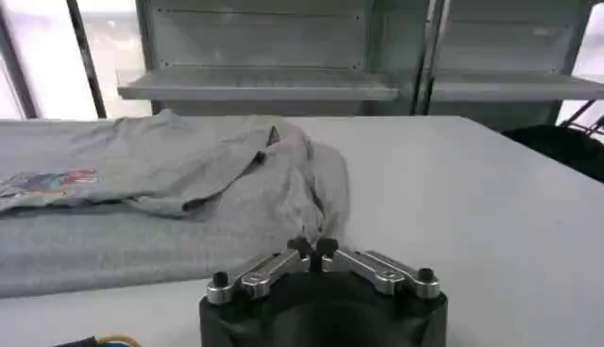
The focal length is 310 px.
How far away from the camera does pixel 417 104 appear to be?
100.1 centimetres

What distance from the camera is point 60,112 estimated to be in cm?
159.3

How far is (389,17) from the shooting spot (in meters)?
1.148

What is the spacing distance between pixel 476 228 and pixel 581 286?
65mm

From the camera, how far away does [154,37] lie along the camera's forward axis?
4.082 feet

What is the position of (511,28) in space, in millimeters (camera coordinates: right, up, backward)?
(923, 676, -1388)

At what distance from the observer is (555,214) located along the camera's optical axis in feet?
0.811

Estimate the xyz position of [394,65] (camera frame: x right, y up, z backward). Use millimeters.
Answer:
(314, 404, -1106)

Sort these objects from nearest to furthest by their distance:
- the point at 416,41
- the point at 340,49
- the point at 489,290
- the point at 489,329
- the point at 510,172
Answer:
the point at 489,329, the point at 489,290, the point at 510,172, the point at 416,41, the point at 340,49

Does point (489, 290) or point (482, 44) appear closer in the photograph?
point (489, 290)

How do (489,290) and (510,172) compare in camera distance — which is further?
(510,172)

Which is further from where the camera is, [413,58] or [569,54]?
[569,54]

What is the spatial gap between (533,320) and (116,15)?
1.537 meters

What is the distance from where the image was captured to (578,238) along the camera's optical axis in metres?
0.224

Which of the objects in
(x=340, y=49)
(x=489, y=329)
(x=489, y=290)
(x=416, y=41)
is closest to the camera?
(x=489, y=329)

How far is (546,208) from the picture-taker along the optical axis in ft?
0.832

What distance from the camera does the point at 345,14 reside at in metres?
1.284

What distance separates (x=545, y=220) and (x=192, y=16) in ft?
4.454

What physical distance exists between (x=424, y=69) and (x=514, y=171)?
735 millimetres

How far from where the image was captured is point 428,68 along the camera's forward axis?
95.4cm

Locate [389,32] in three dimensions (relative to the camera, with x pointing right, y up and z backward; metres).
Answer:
(0.309, 0.542, -1.149)

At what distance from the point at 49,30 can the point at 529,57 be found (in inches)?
87.53

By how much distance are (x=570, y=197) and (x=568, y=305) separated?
143mm
